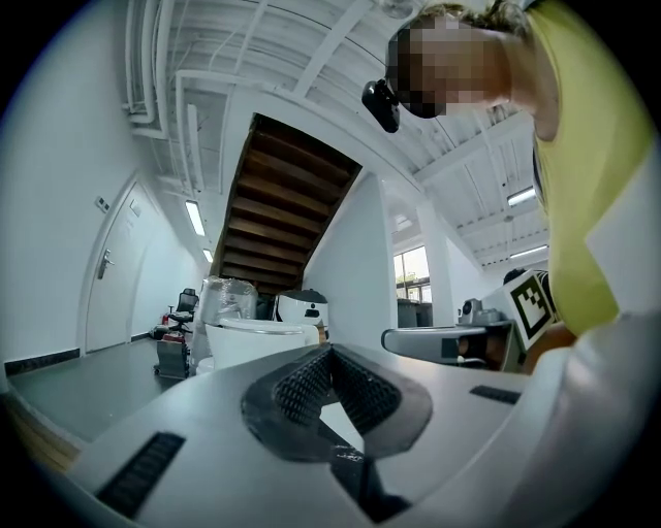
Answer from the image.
Query: Checking: how far is the kettle seen at (255, 343) from my camera right now? Tell me briefly.
Result: The camera is 0.17 m from the kettle seen at (255, 343).
Query: distance from camera to point (210, 250)? Tell me briefly.
Result: Depth: 3.97 m.
Query: Compare point (322, 175) with point (282, 140): which one is closer to the camera? Tell me briefly.
Result: Point (282, 140), by the look of it.
Query: Tell me how far into the scene point (449, 216) sits, measured from the camera. Tell me briefly.
Result: I'd estimate 2.42 m.
Query: Distance of point (318, 306) from the lens? Tell me briefly.
Result: The depth is 1.61 m.
Query: Can you estimate how far point (357, 154) is from the kettle seen at (255, 343)? Tell me briefly.
Result: My estimate is 1.78 m.
Query: Compared with point (357, 154), is point (328, 169) farther from the camera? Return a boolean.
Result: True
Query: Using depth, how far is point (322, 175) from point (318, 306)? Tell me briefly.
Result: 1.53 m
